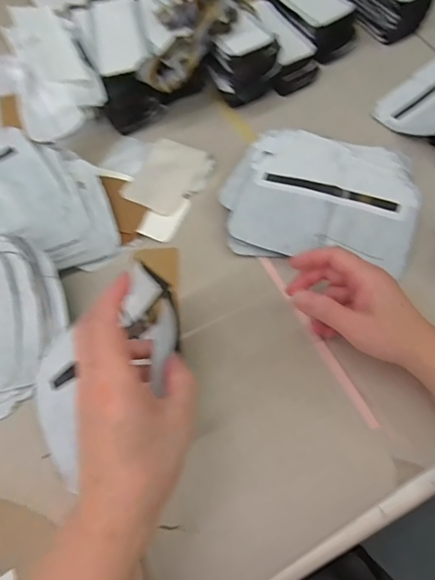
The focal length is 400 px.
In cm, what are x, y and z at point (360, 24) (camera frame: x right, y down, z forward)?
(22.6, -42.1, 59.9)

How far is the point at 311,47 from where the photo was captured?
530 mm

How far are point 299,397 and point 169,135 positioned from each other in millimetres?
382

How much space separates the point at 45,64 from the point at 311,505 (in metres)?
0.52

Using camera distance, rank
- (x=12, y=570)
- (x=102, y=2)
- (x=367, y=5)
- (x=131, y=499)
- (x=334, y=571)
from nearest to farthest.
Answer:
(x=131, y=499) < (x=12, y=570) < (x=334, y=571) < (x=102, y=2) < (x=367, y=5)

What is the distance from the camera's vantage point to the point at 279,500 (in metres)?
0.35

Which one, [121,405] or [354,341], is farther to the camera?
[354,341]

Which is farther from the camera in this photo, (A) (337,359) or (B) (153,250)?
(B) (153,250)

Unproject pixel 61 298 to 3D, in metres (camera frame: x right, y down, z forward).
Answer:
(-0.152, 0.008, 0.395)

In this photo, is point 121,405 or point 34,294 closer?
point 121,405

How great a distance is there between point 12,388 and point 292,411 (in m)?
0.26

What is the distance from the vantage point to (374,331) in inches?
12.70

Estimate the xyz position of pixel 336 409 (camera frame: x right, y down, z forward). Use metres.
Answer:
(0.108, 0.107, 0.362)

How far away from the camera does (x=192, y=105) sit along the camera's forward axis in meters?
0.56

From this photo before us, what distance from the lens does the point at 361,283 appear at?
1.085ft

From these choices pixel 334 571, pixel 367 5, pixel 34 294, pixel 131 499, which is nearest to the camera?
pixel 131 499

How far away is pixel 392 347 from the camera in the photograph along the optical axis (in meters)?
0.32

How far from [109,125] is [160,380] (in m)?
0.40

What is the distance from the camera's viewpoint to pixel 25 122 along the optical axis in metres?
0.45

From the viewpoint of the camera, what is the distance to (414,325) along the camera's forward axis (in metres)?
0.32

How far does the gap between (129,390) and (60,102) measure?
36.7 cm

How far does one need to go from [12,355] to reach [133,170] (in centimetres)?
25.6

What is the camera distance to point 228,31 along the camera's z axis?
49.3cm
